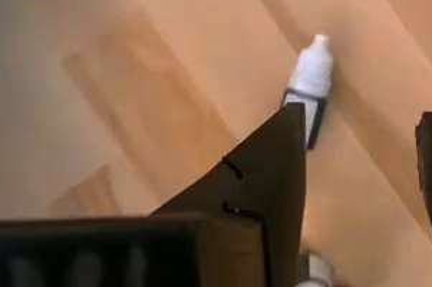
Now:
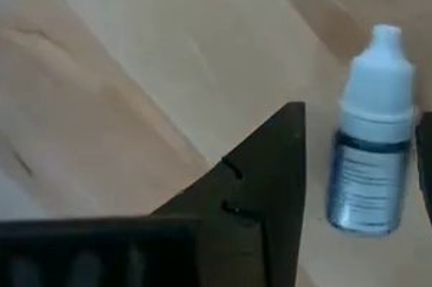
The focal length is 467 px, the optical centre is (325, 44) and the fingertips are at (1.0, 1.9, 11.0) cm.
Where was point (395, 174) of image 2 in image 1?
[316, 113]
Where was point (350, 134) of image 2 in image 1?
[294, 88]
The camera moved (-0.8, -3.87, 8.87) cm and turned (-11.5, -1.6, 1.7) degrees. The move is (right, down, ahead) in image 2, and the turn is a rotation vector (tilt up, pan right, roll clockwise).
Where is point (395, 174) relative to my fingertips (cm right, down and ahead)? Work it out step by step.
Match in image 1: (316, 113)
Lens distortion: small
Corrected for the turn = (316, 113) rotated by (11.5, 1.6, -1.7) degrees = (330, 19)
Disparity in y = 19 − 174 = -155 px
Pixels from centre = 19 − 44 = -25 px
Depth = (focal length × move down − pixels from centre × move ahead) / disparity = (467 × (-3.87) − (-25) × 8.87) / (-155) = (-1807.29 − (-221.75)) / (-155) = -1585.54 / (-155) = 10.2 cm
Right of the camera = (x − centre x) × depth / focal length = (395 − 325) × 10.2 / 467 = 1.5 cm
Down from the camera = (y − centre y) × depth / focal length = (174 − 44) × 10.2 / 467 = 2.8 cm
Offset = (right, down, depth) − fingertips = (1.5, 2.8, 10.2) − (1.0, 1.9, 11.0) = (0.5, 0.9, -0.8) cm
Would closing now pinch that exact spot? yes
